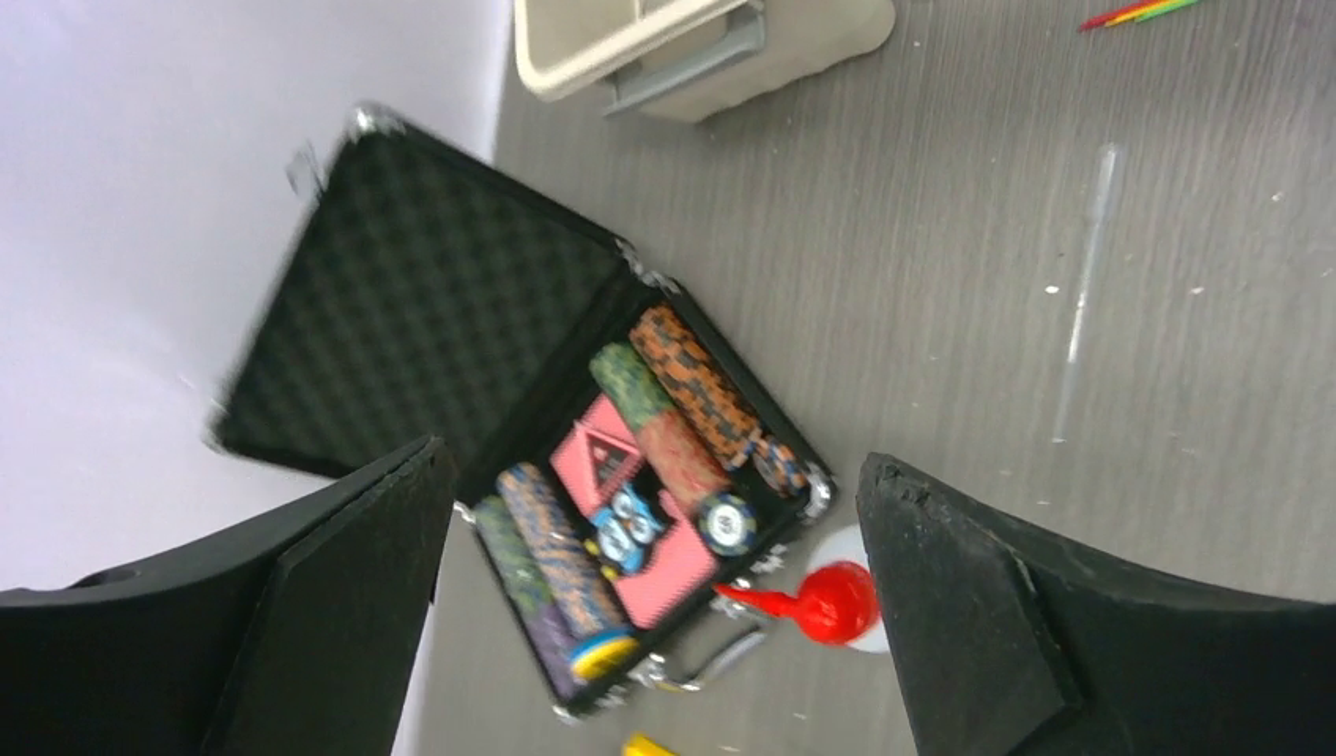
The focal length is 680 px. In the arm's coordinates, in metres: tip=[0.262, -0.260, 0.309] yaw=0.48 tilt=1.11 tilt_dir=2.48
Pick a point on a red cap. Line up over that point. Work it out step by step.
Red cap: at (832, 610)
Where the gripper would land: (1010, 445)
Gap right in the picture ≈ -0.035 m
Gap up in the picture ≈ -0.067 m
Picture right, in the arm's axes = (cos(yaw), sin(yaw)) = (cos(0.48), sin(0.48)) = (0.887, 0.462)
Picture up, in the arm's axes = (-sin(yaw), cos(yaw)) = (-0.462, 0.887)
Move = gap right × picture right + gap up × picture up = -0.035 × (0.887, 0.462) + (-0.067) × (-0.462, 0.887) = (0.000, -0.076) m
Target = tip + move = (0.262, -0.260) + (0.000, -0.076) = (0.262, -0.336) m
Distance to move = √(0.000² + (-0.076)²) = 0.076 m
Lined up before moving (within 0.02 m)? 0.076 ≥ 0.02, so no
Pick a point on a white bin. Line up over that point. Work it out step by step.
White bin: at (684, 55)
Where the gripper would land: (1010, 445)
Gap right in the picture ≈ -0.122 m
Gap up in the picture ≈ 0.211 m
Picture right, in the arm's axes = (cos(yaw), sin(yaw)) = (cos(0.48), sin(0.48)) = (0.887, 0.462)
Picture up, in the arm's axes = (-sin(yaw), cos(yaw)) = (-0.462, 0.887)
Move = gap right × picture right + gap up × picture up = -0.122 × (0.887, 0.462) + 0.211 × (-0.462, 0.887) = (-0.206, 0.131) m
Target = tip + move = (0.262, -0.260) + (-0.206, 0.131) = (0.056, -0.129) m
Distance to move = √((-0.206)² + 0.131²) = 0.244 m
Lined up before moving (within 0.02 m)? 0.244 ≥ 0.02, so no
